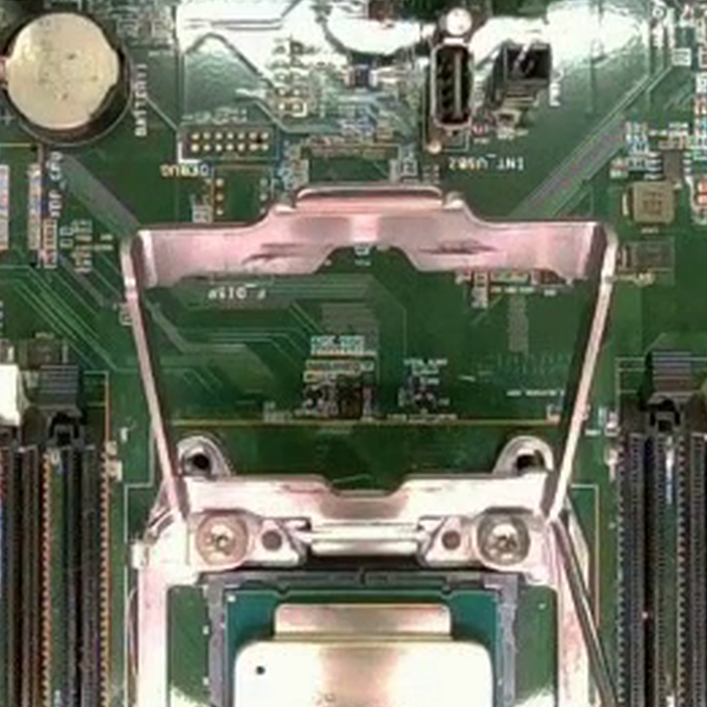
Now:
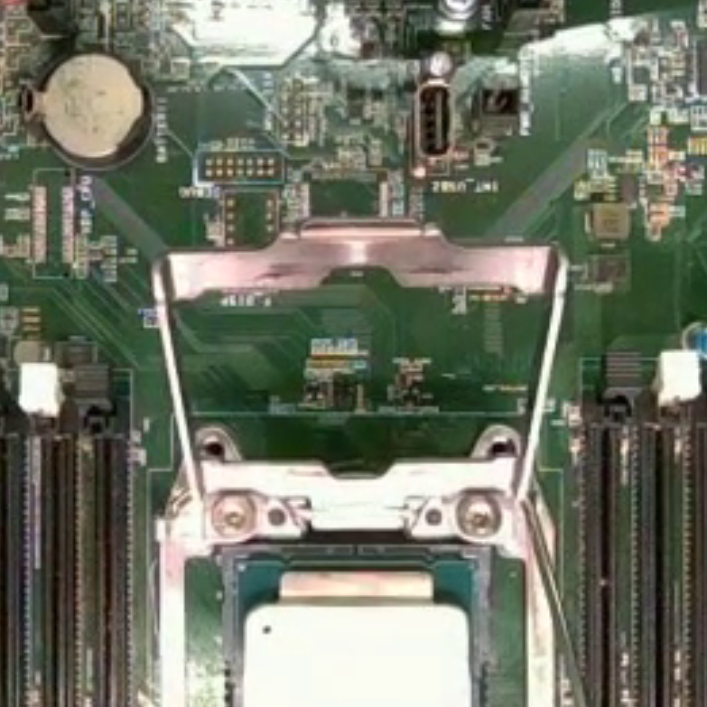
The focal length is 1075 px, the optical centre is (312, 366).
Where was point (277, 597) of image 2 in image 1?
[272, 632]
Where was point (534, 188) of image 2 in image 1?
[565, 165]
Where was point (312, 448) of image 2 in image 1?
[312, 461]
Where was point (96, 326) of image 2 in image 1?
[66, 323]
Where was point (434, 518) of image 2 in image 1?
[452, 542]
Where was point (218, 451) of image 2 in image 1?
[204, 464]
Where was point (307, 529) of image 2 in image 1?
[306, 554]
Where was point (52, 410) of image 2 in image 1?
[13, 417]
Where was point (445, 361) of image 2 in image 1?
[464, 362]
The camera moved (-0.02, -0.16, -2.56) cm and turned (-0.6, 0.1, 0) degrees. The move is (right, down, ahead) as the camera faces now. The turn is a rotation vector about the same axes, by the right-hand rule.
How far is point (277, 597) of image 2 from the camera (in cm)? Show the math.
In image 1: (272, 632)
Lens distortion: small
Corrected for the turn = (272, 632) rotated by (0.6, -0.1, 0) degrees = (270, 620)
Parallax in y = 620 − 597 = 23 px
Pixels from centre = 620 − 366 = 254 px
Depth = (focal length × move down − pixels from centre × move ahead) / parallax = (1075 × (-0.16) − 254 × (-2.56)) / 23 = (-172 − (-650.24)) / 23 = 478.24 / 23 = 20.8 cm
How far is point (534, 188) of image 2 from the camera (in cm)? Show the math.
In image 1: (565, 165)
Lens distortion: small
Corrected for the turn = (565, 165) rotated by (0.6, -0.1, 0) degrees = (564, 153)
Parallax in y = 153 − 188 = -35 px
Pixels from centre = 153 − 366 = -213 px
Depth = (focal length × move down − pixels from centre × move ahead) / parallax = (1075 × (-0.16) − (-213) × (-2.56)) / (-35) = (-172 − 545.28) / (-35) = -717.28 / (-35) = 20.5 cm
